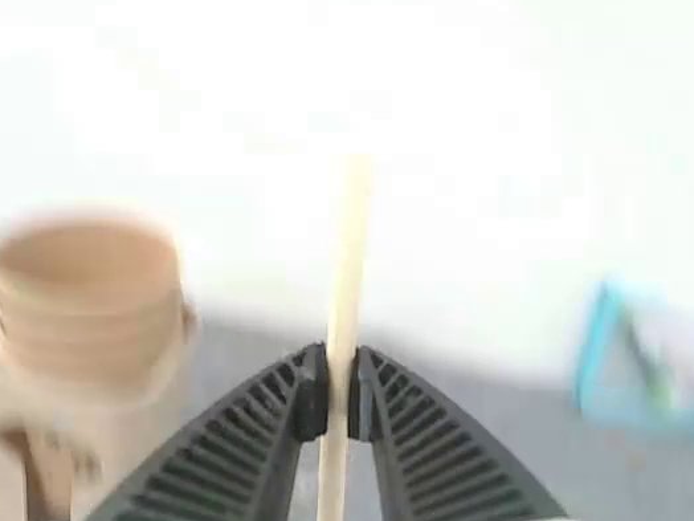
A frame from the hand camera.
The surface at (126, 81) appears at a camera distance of 51.3 cm.
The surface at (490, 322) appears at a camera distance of 62.1 cm.
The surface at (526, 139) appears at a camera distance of 52.4 cm.
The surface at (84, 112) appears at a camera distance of 53.0 cm.
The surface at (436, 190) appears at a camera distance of 55.4 cm.
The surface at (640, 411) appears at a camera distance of 54.9 cm.
